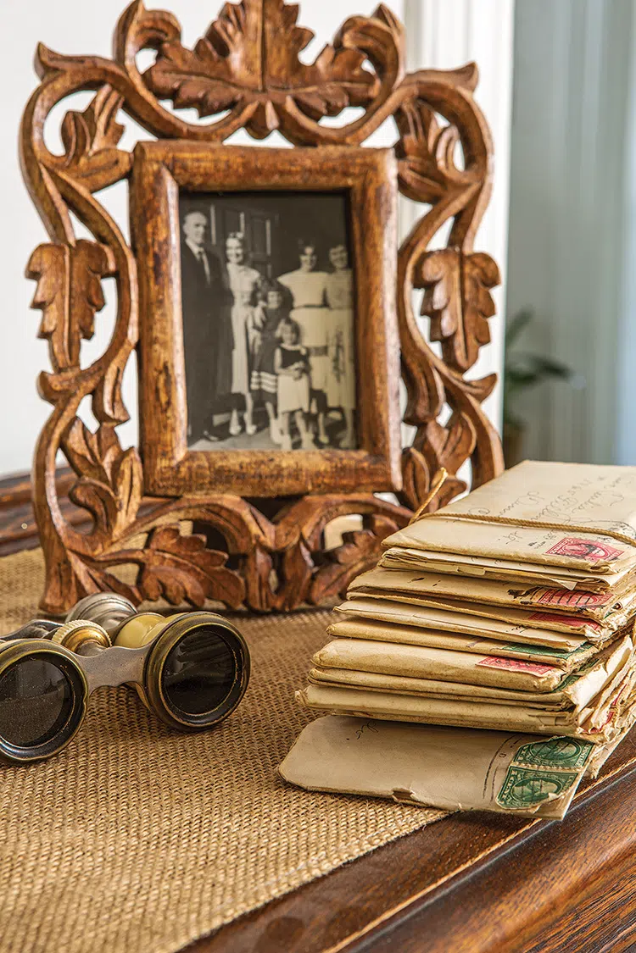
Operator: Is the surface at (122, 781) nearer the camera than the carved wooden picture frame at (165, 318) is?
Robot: Yes
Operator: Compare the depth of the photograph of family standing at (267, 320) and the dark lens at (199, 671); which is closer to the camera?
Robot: dark lens
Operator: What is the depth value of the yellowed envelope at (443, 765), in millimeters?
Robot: 466
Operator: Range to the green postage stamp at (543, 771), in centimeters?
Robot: 45.0
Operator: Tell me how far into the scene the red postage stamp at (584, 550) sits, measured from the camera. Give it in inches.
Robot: 19.1
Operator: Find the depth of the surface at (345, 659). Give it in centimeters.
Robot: 47.4
